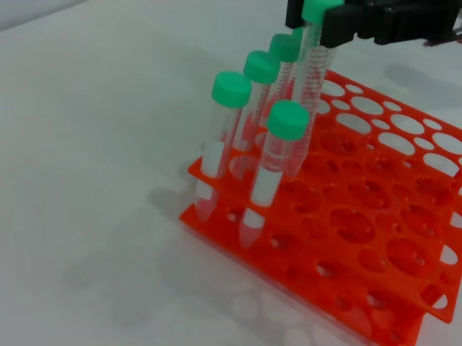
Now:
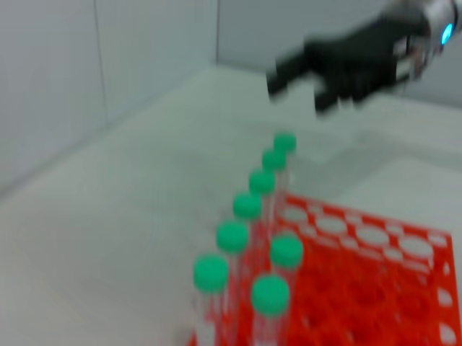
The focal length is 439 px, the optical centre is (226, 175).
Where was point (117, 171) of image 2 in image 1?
[146, 34]
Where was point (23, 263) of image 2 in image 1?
[41, 99]
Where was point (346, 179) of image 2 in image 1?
[384, 88]
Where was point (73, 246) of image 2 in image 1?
[94, 95]
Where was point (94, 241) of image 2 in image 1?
[115, 95]
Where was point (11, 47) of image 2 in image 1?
out of view
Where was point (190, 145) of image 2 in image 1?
[226, 23]
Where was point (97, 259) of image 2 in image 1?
[116, 111]
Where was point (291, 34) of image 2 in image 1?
out of view
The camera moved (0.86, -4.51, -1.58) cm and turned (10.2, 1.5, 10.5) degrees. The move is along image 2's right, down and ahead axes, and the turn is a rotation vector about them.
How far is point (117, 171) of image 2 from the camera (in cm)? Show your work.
Same point in image 1: (146, 34)
Lens distortion: small
Corrected for the turn = (146, 34) rotated by (-10.2, -1.5, -10.5) degrees = (121, 133)
Shift in y = 133 - 171 = -38 px
Pixels from centre = 133 - 175 = -42 px
Depth = (focal length * move down - pixels from centre * move ahead) / shift = (439 * (-4.51) - (-42) * (-1.58)) / (-38) = (-1979.89 - 66.36) / (-38) = -2046.25 / (-38) = 53.8 cm
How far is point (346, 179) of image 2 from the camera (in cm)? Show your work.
Same point in image 1: (384, 88)
Lens distortion: small
Corrected for the turn = (384, 88) rotated by (-10.2, -1.5, -10.5) degrees = (357, 142)
Shift in y = 142 - 179 = -37 px
Pixels from centre = 142 - 175 = -33 px
Depth = (focal length * move down - pixels from centre * move ahead) / shift = (439 * (-4.51) - (-33) * (-1.58)) / (-37) = (-1979.89 - 52.14) / (-37) = -2032.03 / (-37) = 54.9 cm
